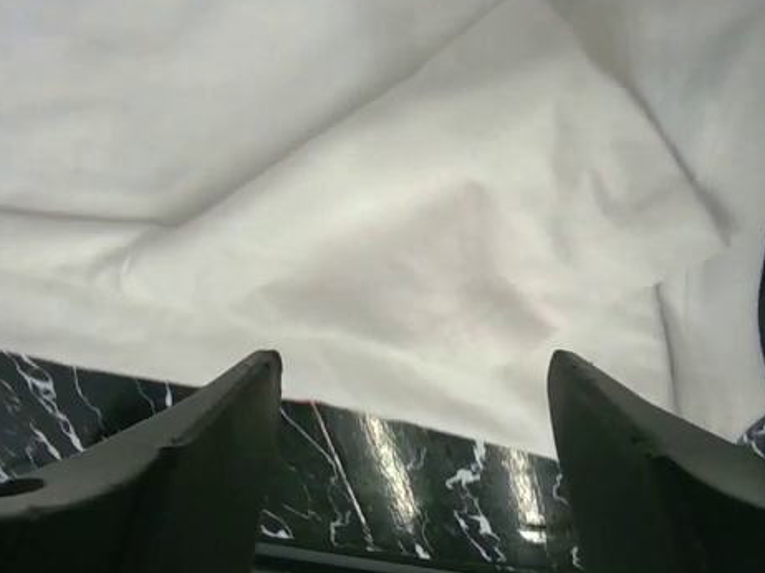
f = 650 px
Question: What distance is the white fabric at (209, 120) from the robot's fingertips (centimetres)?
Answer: 16.1 centimetres.

